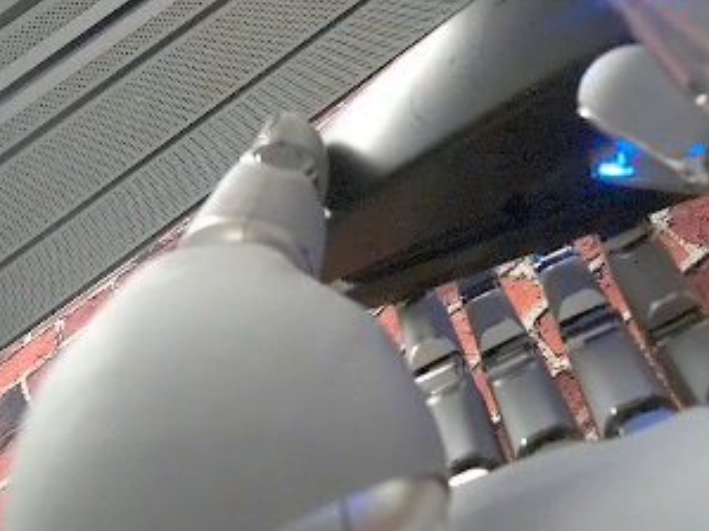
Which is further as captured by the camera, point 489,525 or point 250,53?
point 250,53

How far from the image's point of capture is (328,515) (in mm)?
49

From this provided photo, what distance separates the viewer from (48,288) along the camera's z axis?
5.382 feet

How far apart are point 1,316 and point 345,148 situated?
1.770m

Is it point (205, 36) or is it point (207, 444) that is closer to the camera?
point (207, 444)

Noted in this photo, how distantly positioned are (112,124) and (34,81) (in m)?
0.168

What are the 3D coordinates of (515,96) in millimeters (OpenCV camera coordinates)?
(34, -33, 109)

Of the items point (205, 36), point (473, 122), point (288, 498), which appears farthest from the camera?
point (205, 36)

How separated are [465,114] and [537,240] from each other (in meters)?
0.035

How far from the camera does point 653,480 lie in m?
0.057

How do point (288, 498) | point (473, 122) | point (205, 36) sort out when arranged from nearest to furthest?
1. point (288, 498)
2. point (473, 122)
3. point (205, 36)

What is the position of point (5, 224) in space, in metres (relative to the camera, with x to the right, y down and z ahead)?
(-0.844, -0.085, 1.523)

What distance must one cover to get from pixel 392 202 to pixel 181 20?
1.461 metres

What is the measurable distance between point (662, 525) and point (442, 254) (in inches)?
3.43

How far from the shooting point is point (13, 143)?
1.432m

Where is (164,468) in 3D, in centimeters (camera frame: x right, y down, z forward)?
(-1.7, 1.7, 5.2)

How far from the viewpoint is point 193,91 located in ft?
5.003

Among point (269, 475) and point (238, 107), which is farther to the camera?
point (238, 107)

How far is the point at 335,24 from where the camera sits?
5.140 feet

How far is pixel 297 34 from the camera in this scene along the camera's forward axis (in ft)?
5.083

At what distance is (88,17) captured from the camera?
53.27 inches

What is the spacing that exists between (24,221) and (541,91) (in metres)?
1.662

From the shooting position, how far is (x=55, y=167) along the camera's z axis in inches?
58.92
